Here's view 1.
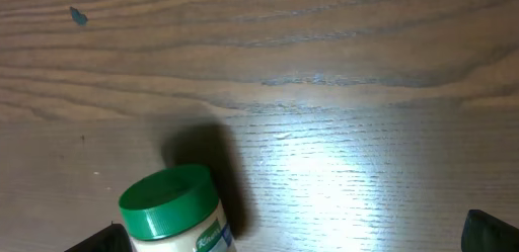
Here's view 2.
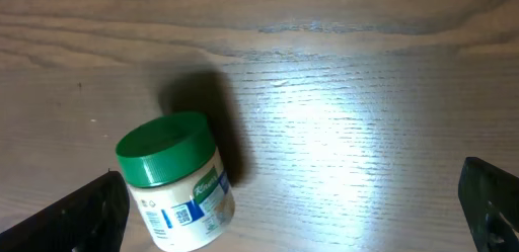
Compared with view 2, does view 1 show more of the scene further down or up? up
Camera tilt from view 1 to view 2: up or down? down
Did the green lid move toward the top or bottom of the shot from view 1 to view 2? top
